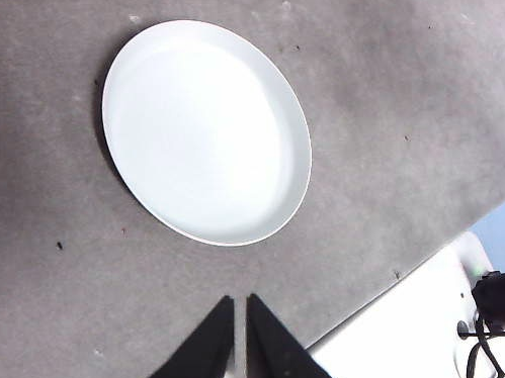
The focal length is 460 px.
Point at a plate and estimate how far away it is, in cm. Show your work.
Pixel: (205, 126)
Opposite edges: (122, 48), (291, 217)
Apparent span = sqrt((291 - 122)^2 + (217 - 48)^2) = 239 px
Actual span ≈ 18.6 cm
Distance from the camera = focal length * actual span / apparent span = 460 * 18.6 / 239 = 35.8 cm
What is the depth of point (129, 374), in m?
0.299
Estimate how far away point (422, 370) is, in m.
0.448
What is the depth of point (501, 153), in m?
0.633
